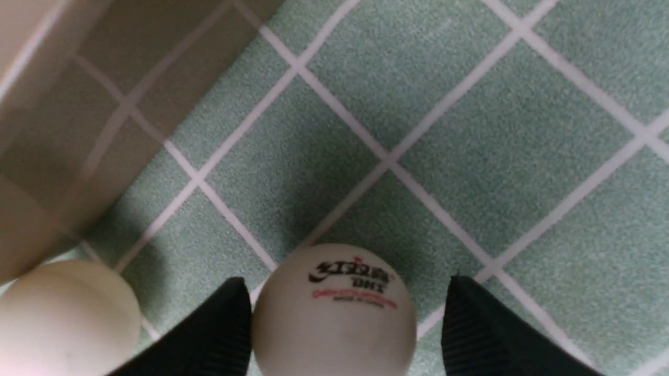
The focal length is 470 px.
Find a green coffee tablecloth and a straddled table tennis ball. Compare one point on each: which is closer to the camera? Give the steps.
Green coffee tablecloth: pixel (470, 130), depth ≈ 12.6 cm
Straddled table tennis ball: pixel (335, 318), depth ≈ 9.9 cm
Depths: 9.9 < 12.6
Closer to the camera: straddled table tennis ball
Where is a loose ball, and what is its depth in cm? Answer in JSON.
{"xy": [62, 318], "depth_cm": 12.5}
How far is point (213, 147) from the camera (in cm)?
14.7
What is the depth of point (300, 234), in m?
0.140
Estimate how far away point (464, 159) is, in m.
0.126
